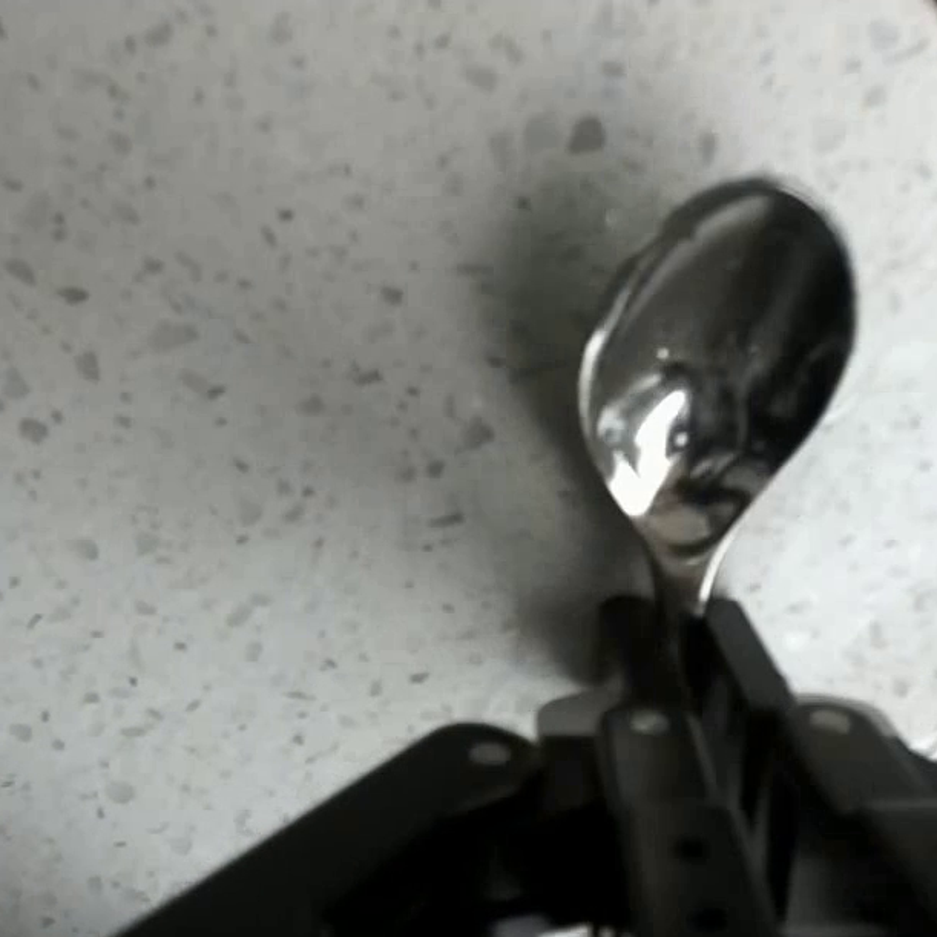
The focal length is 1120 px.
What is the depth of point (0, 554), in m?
0.16
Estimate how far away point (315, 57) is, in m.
0.13
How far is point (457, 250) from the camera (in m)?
0.14
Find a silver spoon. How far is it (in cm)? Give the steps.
Pixel: (726, 345)
Edges: (617, 505), (810, 205)
Apparent span = √((810 − 617)² + (505 − 205)²) = 357 px
Physical span ≈ 4.3 cm
Distance = focal length × physical span / apparent span = 1120 × 4.3 / 357 = 13.5 cm
